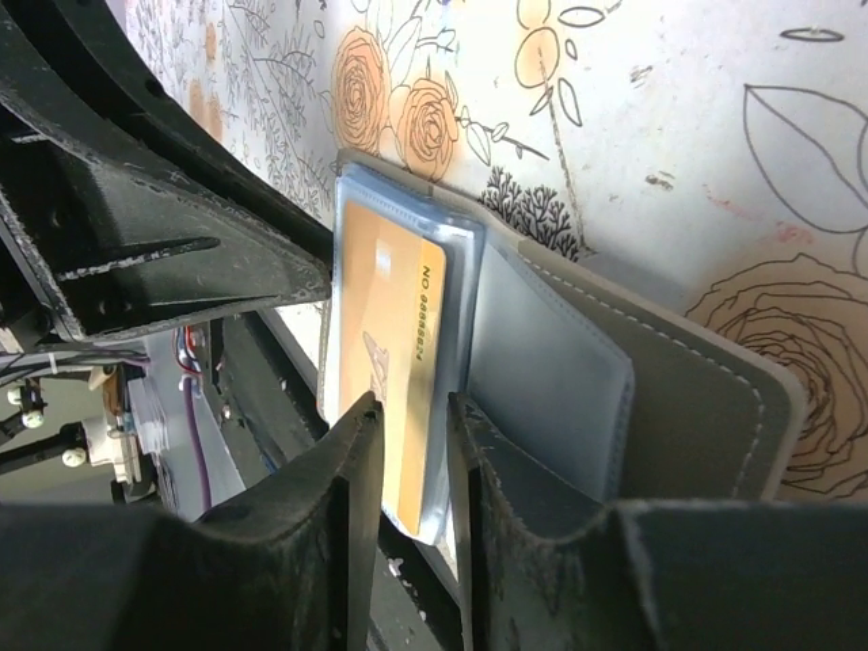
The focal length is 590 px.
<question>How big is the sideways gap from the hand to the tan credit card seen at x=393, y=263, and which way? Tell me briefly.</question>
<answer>Estimate: 0.5 cm left.</answer>
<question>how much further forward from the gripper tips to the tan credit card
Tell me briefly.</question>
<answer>The tan credit card is 2.9 cm ahead.</answer>
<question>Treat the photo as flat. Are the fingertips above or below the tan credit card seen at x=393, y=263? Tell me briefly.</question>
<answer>The fingertips appear below the tan credit card seen at x=393, y=263 in the photo.</answer>
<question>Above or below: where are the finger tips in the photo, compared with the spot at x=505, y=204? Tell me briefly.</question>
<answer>In the photo, the finger tips are below the spot at x=505, y=204.</answer>
